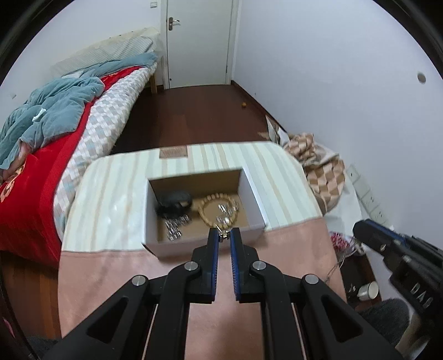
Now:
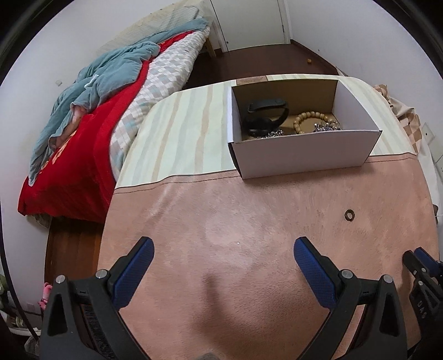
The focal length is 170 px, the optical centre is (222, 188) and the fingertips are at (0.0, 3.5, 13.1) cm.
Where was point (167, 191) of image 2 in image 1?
[104, 262]
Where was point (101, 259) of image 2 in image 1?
[61, 309]
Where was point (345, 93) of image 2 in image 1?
[246, 181]
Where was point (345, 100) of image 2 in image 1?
[245, 187]
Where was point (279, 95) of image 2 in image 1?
[188, 184]
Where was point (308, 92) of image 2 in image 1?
[213, 180]
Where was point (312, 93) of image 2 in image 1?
[217, 180]
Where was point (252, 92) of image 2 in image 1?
[166, 183]
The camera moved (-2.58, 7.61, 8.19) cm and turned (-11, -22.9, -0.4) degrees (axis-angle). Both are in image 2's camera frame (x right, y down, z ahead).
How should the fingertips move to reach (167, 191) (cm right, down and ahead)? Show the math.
Match in image 1: (104, 262)
Lens distortion: too large to triangulate
Estimated depth ≈ 24.3 cm
Right of the camera ≈ -8.2 cm
Down from the camera ≈ 0.5 cm
From the fingertips = (right, down, depth) - fingertips = (-8.2, 0.5, 24.3) - (0.0, 3.5, 13.1) = (-8.2, -3.0, 11.2) cm
Between the fingers? no
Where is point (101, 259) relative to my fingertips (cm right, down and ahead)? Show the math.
Match in image 1: (61, 309)
Lens distortion: too large to triangulate
Estimated depth ≈ 21.7 cm
Right of the camera ≈ -20.9 cm
Down from the camera ≈ 12.3 cm
From the fingertips = (right, down, depth) - fingertips = (-20.9, 12.3, 21.7) - (0.0, 3.5, 13.1) = (-20.9, 8.8, 8.6) cm
Between the fingers? no
